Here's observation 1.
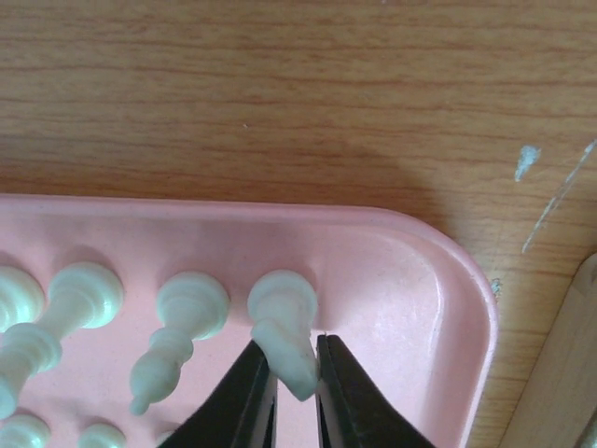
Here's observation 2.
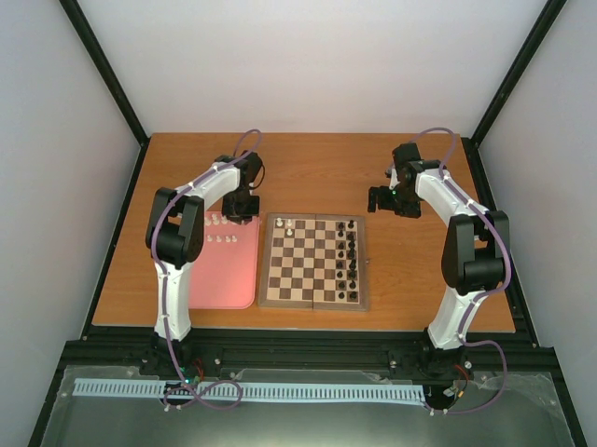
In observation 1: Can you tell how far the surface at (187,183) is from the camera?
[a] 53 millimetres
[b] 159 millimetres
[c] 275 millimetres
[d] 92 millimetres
d
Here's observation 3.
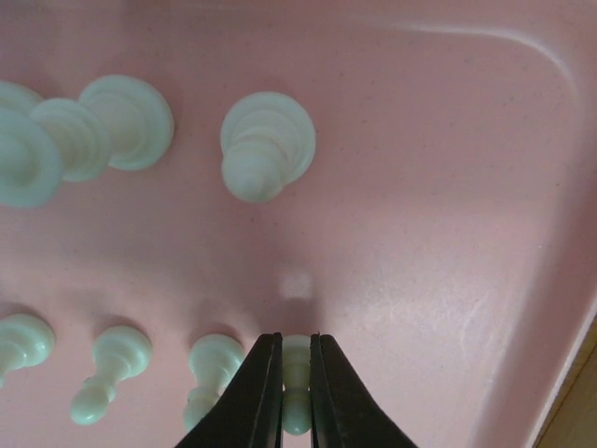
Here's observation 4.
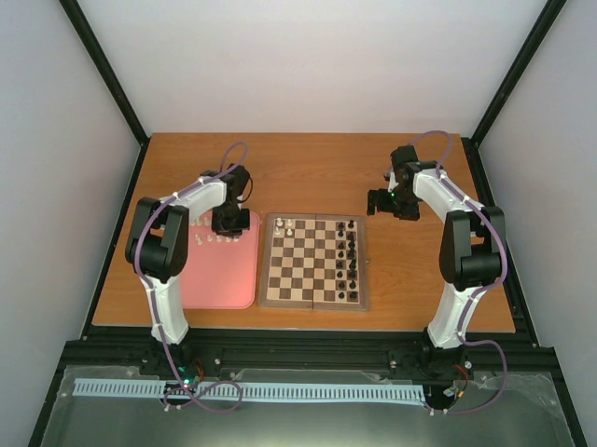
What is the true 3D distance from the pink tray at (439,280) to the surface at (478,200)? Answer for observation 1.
22 millimetres.
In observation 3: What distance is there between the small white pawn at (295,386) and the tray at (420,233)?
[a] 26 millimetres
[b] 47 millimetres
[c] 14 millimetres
b
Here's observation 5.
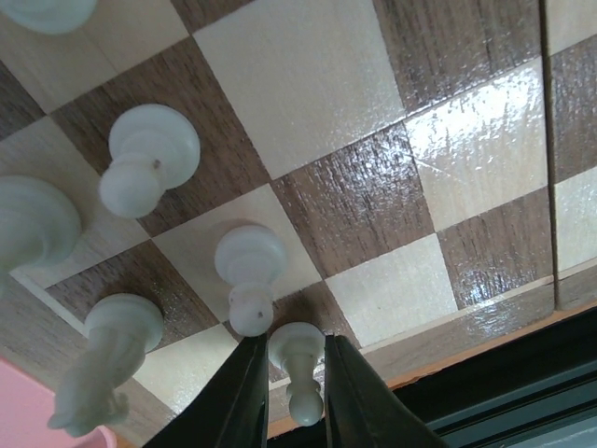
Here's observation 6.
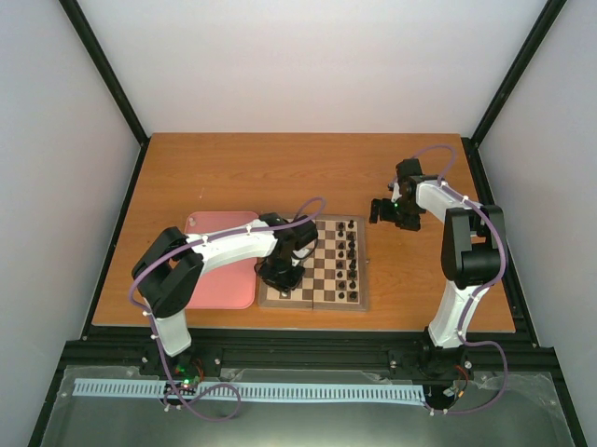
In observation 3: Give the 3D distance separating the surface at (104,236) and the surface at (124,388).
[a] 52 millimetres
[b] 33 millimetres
a
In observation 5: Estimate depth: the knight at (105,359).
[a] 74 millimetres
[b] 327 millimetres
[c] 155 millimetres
a
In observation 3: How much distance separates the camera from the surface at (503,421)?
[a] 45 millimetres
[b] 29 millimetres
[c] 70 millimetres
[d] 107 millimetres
d
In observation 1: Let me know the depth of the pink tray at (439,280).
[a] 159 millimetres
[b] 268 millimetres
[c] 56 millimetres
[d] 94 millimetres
d
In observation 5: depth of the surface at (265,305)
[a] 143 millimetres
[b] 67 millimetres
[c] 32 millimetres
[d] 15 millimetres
b
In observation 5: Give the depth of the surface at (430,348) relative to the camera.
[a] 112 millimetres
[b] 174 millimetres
a
